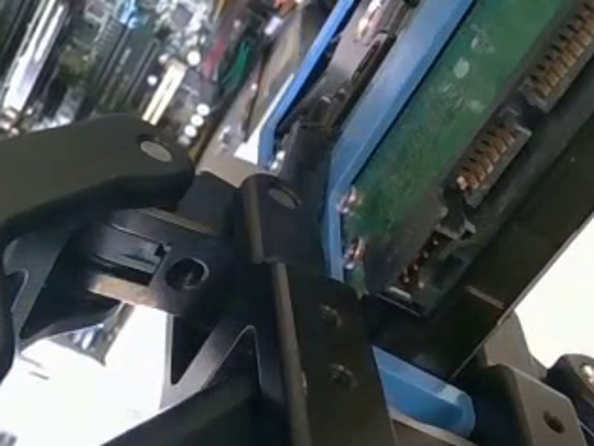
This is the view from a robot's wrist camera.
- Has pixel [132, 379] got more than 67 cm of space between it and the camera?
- No.
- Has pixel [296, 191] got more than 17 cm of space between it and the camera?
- No.
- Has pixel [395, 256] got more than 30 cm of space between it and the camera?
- No.
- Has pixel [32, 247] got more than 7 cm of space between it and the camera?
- Yes.
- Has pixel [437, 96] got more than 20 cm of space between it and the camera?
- No.
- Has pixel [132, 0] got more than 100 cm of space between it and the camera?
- No.
